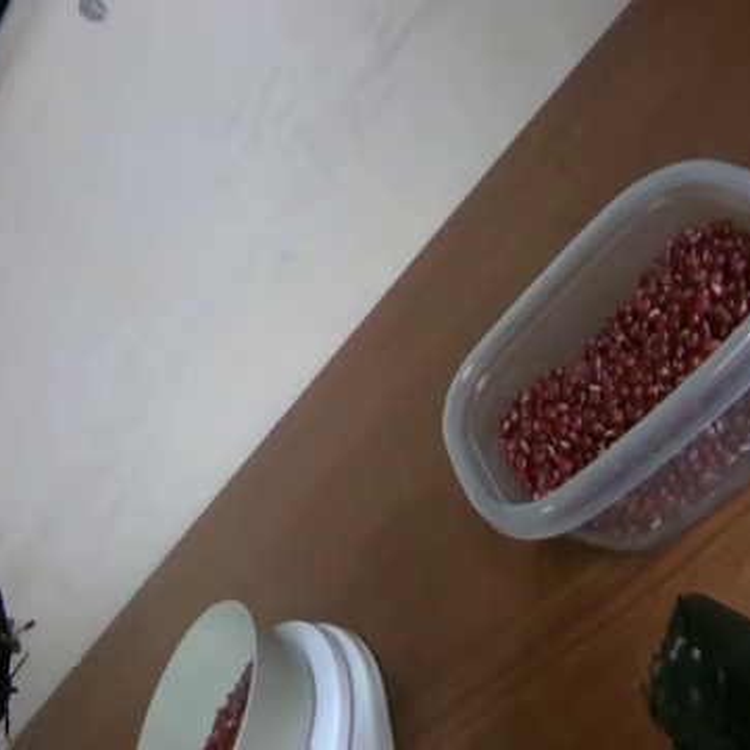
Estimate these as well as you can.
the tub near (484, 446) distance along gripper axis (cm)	19.7
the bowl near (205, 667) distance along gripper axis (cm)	22.5
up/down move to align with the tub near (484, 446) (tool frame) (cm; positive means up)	-8.8
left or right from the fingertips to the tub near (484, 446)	right
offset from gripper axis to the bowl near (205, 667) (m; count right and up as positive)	(-0.084, -0.259)
